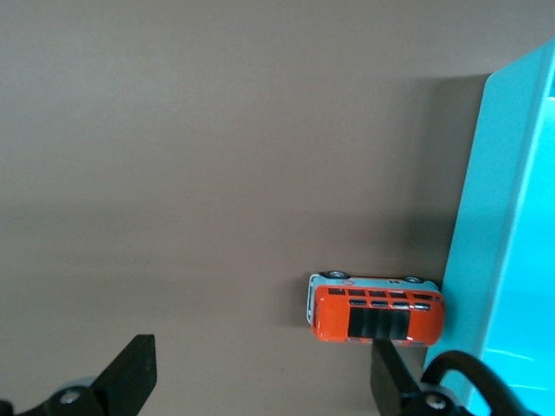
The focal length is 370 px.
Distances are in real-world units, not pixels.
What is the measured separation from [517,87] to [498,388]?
9.48 inches

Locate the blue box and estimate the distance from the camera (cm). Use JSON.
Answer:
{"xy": [496, 218], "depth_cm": 26.4}

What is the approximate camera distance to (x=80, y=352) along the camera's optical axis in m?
0.376

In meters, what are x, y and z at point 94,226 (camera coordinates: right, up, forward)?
(-0.174, -0.017, 0.352)

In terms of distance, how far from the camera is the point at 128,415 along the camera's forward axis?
127 mm

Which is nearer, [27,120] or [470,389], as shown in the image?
[470,389]

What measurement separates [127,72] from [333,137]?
19.2 cm

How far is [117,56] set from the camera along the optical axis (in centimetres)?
32.6

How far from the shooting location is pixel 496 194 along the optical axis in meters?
0.269

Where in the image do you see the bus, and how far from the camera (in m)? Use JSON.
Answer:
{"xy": [377, 313], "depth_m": 0.303}

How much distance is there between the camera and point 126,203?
1.140 feet

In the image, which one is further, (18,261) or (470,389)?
(18,261)

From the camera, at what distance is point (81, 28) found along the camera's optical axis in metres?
0.323

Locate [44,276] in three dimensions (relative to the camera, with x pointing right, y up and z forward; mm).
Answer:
(-227, -67, 363)

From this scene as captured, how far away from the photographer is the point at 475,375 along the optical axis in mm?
111

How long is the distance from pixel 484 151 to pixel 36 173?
1.315ft

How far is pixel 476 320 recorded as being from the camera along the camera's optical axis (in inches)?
10.66

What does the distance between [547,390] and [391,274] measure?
0.208m

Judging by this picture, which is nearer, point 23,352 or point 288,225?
point 288,225
